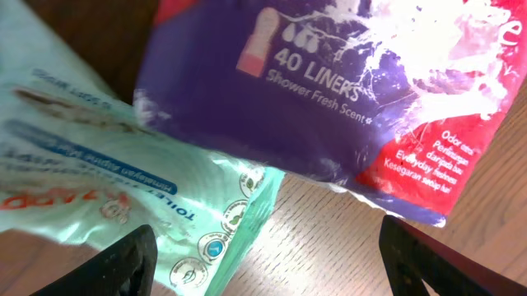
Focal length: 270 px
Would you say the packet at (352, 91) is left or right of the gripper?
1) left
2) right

2

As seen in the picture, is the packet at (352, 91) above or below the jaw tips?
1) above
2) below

1

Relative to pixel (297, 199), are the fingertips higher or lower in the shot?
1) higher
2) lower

2

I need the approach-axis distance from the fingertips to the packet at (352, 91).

1.5 cm

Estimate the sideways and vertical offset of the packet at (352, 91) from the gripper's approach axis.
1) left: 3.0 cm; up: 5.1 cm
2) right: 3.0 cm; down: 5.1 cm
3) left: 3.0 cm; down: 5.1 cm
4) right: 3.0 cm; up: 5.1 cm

4

